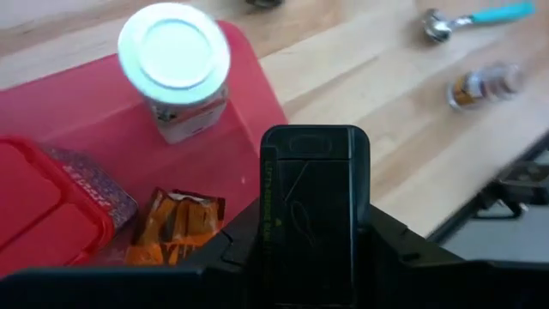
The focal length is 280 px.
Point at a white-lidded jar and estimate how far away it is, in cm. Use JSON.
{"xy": [174, 54], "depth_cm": 11.3}
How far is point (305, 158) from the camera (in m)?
0.08
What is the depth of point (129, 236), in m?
0.19
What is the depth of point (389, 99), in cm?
27.9
